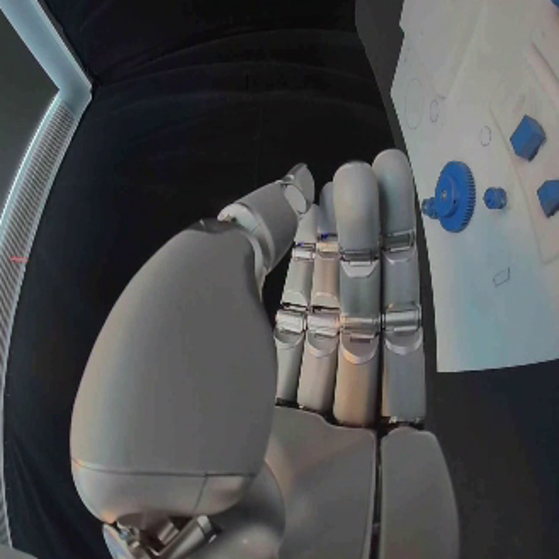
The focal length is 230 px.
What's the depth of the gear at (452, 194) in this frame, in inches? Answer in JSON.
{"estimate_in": 7.6}

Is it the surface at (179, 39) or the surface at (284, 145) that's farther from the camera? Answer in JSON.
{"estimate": "surface at (179, 39)"}

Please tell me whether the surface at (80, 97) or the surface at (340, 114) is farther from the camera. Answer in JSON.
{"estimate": "surface at (80, 97)"}

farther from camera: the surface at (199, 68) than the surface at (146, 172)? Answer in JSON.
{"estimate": true}

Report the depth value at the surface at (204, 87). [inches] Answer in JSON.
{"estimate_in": 33.5}

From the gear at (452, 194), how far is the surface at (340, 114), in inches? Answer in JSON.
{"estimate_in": 26.1}

